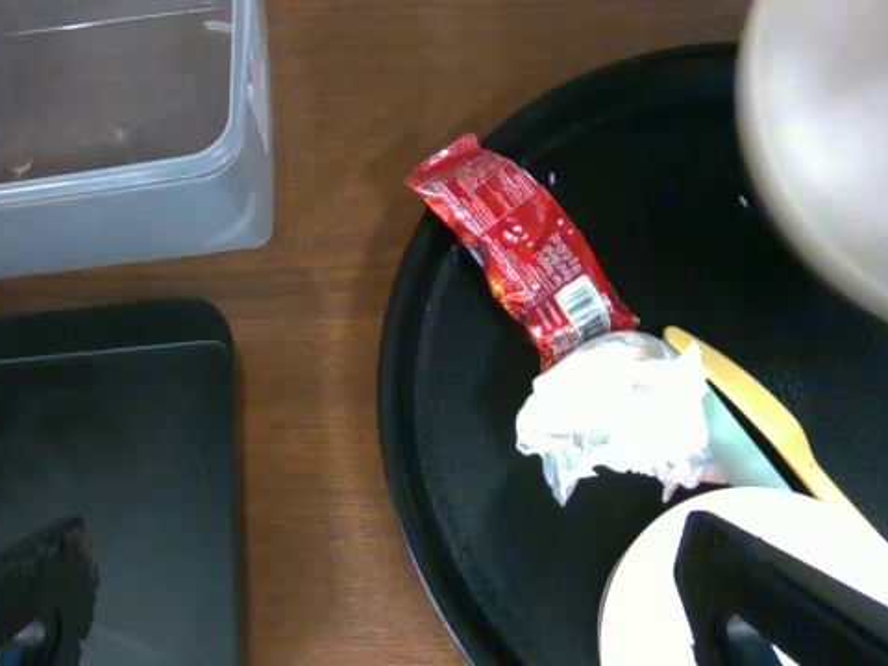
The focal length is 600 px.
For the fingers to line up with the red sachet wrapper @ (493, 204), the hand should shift 47 millimetres right.
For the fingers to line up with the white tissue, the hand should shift 92 millimetres right.
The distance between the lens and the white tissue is 247 millimetres.
